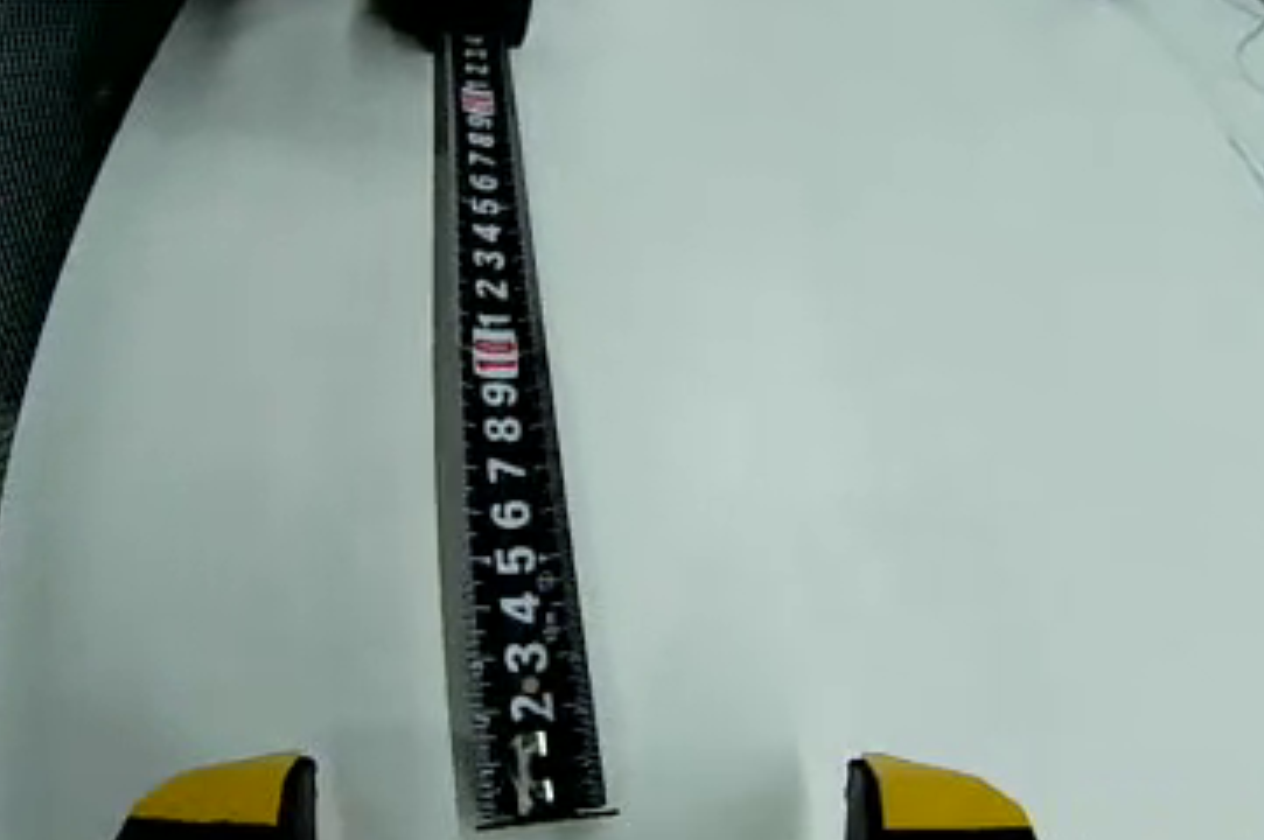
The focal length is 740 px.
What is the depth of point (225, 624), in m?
0.15
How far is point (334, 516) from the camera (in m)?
0.16
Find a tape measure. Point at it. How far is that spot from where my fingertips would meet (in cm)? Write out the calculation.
Where the fingertips would meet: pixel (603, 737), depth ≈ 12.5 cm
Tape measure: pixel (523, 708), depth ≈ 13.2 cm
Ahead = object depth - fingertip depth = 13.2 - 12.5 = 0.7 cm
Right of the fingertips ≈ -1.5 cm
Down from the fingertips ≈ -0.3 cm
Total distance = √(ahead² + right² + down²) = √(0.7² + (-1.5)² + (-0.3)²) = 1.7 cm
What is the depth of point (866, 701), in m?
0.15
